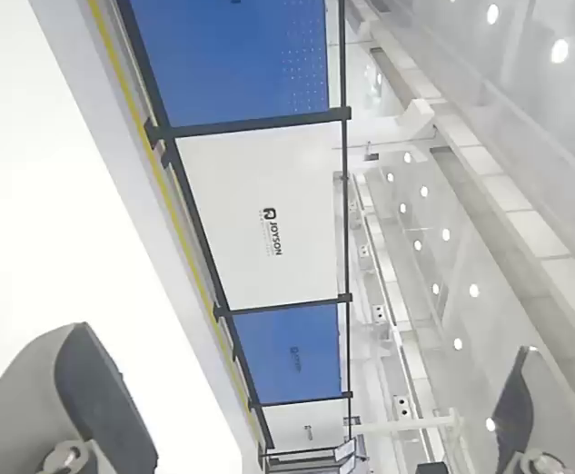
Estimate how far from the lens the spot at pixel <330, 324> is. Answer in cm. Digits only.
276
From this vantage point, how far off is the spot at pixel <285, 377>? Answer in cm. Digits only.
302
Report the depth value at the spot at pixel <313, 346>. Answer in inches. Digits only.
112
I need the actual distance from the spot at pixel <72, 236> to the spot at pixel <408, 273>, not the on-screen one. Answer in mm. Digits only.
6657
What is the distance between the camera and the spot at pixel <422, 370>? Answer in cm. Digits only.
579
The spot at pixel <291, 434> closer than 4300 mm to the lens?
yes
